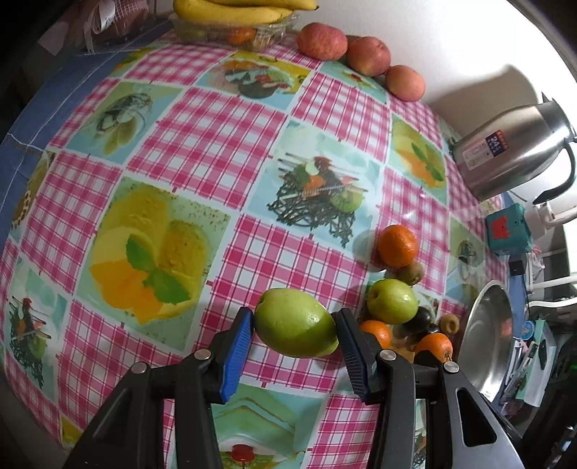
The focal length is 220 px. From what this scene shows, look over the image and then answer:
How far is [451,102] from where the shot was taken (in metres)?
0.281

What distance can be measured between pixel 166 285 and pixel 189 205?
0.219 ft

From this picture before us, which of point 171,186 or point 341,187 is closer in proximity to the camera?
point 171,186

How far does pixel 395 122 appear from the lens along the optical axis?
255 mm

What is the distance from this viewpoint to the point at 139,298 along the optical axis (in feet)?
0.460

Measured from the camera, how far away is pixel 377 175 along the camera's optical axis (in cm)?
22.5

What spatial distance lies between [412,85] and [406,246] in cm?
29.2

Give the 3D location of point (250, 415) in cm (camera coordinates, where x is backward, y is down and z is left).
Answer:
(-14.4, 13.2, 3.4)

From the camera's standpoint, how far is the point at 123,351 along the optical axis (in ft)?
0.412

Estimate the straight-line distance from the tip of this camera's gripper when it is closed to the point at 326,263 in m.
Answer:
0.070

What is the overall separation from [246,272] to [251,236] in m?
0.030

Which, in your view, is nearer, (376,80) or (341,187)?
(341,187)

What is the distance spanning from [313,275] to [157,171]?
0.544ft

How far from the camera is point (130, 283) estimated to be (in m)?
0.140

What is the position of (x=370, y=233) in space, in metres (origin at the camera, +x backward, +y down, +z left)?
(-0.207, -0.020, -0.076)

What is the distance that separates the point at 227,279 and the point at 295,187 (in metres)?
0.100

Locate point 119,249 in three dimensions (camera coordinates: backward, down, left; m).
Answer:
(-0.141, -0.004, 0.141)

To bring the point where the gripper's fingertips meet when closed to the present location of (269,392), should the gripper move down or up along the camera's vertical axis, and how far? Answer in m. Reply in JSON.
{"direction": "down", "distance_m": 0.077}

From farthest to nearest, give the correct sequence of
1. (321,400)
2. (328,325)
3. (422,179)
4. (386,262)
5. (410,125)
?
(410,125), (422,179), (386,262), (321,400), (328,325)

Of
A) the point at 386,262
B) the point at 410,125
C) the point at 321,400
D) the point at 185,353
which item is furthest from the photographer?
the point at 410,125

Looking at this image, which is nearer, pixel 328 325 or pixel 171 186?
pixel 328 325

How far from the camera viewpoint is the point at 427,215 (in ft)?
0.781

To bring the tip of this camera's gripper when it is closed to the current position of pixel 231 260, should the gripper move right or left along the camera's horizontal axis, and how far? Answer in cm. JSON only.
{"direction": "left", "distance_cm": 4.7}

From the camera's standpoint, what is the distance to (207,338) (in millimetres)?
150

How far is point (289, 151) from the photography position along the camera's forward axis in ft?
0.652

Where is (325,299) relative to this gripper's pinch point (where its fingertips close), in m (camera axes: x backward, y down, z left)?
(-0.052, 0.004, -0.028)

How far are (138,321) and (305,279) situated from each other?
0.141 metres
